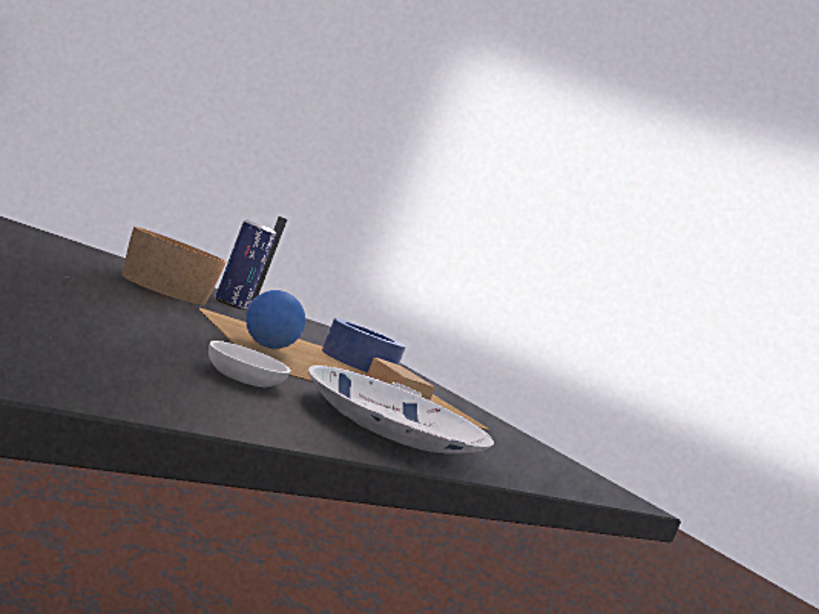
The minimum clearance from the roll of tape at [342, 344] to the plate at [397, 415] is 174 millimeters.
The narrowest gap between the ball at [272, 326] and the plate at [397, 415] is 93 millimeters.
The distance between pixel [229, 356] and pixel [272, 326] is 184 millimeters.
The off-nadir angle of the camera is 89 deg.
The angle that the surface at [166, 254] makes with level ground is 86 deg.
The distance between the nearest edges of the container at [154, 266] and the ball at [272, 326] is 148 millimeters.
